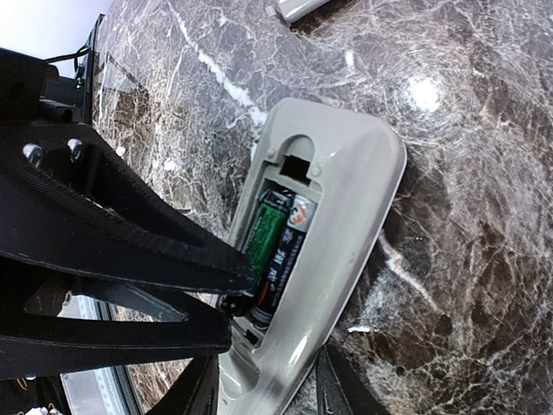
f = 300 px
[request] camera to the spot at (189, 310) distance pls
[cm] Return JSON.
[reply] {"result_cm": 8.7}
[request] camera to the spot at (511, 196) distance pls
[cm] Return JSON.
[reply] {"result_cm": 6.1}
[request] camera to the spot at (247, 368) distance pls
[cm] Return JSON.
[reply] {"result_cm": 9.1}
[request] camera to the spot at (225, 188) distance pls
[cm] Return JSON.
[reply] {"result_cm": 13.5}
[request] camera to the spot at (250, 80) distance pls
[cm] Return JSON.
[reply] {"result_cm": 12.9}
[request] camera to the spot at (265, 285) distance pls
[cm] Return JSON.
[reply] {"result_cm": 8.8}
